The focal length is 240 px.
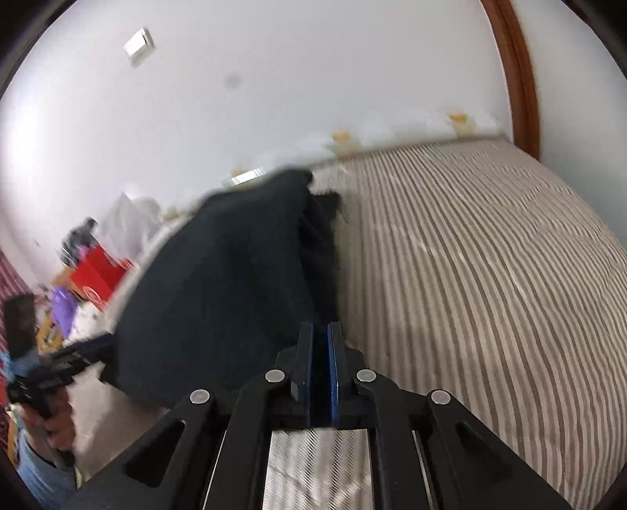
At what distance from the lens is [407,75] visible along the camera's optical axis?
359 mm

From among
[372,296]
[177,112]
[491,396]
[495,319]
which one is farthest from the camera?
[177,112]

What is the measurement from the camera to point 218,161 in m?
0.524

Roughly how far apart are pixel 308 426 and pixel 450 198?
28.3 centimetres

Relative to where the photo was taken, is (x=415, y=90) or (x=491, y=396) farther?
(x=415, y=90)

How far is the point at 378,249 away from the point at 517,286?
0.448 ft

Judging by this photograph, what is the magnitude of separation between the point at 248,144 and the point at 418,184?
39.7 centimetres

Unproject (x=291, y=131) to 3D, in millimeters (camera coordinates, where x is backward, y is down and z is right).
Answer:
(-471, -297, -58)

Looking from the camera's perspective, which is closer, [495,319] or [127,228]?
[495,319]

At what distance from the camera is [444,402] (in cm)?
6.1

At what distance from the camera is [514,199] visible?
21.8 cm

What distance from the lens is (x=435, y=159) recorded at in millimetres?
348

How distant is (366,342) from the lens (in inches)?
6.50

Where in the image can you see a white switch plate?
(138, 46)

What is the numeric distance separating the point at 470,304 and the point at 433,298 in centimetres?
3.0

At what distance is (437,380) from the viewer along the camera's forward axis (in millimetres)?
124

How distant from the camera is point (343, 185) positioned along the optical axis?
0.366 m

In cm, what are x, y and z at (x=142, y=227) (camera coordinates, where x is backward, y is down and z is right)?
(-59.6, -12.2, -54.1)
